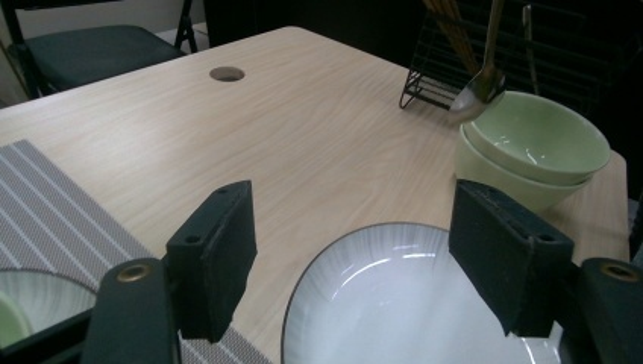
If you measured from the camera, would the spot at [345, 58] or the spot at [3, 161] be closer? the spot at [3, 161]
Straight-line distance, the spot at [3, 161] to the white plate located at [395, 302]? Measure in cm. approximately 36.4 centimeters
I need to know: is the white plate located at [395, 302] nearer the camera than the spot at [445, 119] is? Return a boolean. true
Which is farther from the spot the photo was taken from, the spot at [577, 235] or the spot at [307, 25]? the spot at [307, 25]
